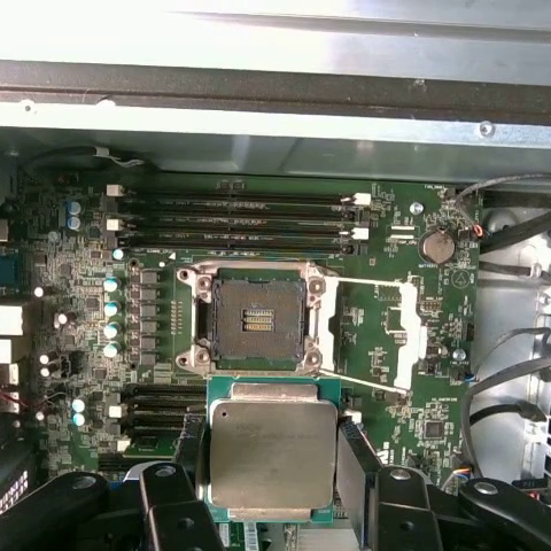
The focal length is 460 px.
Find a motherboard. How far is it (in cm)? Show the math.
Pixel: (169, 281)
Opposite edges: (37, 323), (473, 327)
Size in the image = √((473 - 37)² + (327 - 323)²) = 436 px
Real size ≈ 28.4 cm
Depth = focal length × real size / size in the image = 460 × 28.4 / 436 = 30.0 cm
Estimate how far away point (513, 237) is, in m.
0.304
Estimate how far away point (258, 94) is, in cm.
13.5
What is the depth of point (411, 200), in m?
0.292
